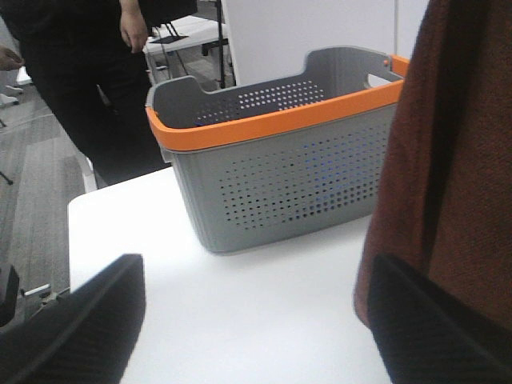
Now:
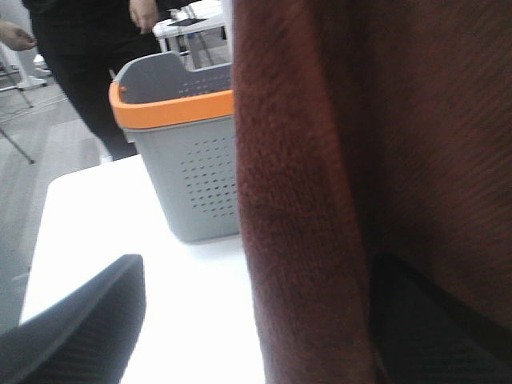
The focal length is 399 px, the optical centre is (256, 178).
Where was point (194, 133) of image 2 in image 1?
[234, 153]
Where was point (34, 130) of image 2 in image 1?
[10, 149]
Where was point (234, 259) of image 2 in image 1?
[266, 268]
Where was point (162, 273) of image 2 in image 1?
[199, 282]
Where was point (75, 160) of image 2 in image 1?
[57, 179]
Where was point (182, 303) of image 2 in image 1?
[224, 308]
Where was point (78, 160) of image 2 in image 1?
[60, 179]
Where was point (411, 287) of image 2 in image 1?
on the gripper
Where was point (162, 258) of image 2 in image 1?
[196, 268]
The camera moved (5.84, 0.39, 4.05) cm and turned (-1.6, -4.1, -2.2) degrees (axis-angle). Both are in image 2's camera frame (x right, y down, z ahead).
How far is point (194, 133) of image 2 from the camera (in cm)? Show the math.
Same point in image 1: (234, 153)
Lens distortion: small
Corrected for the turn = (234, 153) rotated by (1.6, 4.1, 2.2) degrees = (264, 142)
Parallax in x = 264 - 194 = 70 px
Pixels from centre = 264 - 256 = 8 px
Depth = (focal length * move right - pixels from centre * move ahead) / parallax = (399 * 5.84 - 8 * 4.05) / 70 = (2330.16 - 32.4) / 70 = 2297.76 / 70 = 32.8 cm
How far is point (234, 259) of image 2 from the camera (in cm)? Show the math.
Same point in image 1: (266, 268)
Lens distortion: small
Corrected for the turn = (266, 268) rotated by (1.6, 4.1, 2.2) degrees = (291, 258)
Parallax in x = 291 - 234 = 57 px
Pixels from centre = 291 - 256 = 35 px
Depth = (focal length * move right - pixels from centre * move ahead) / parallax = (399 * 5.84 - 35 * 4.05) / 57 = (2330.16 - 141.75) / 57 = 2188.41 / 57 = 38.4 cm
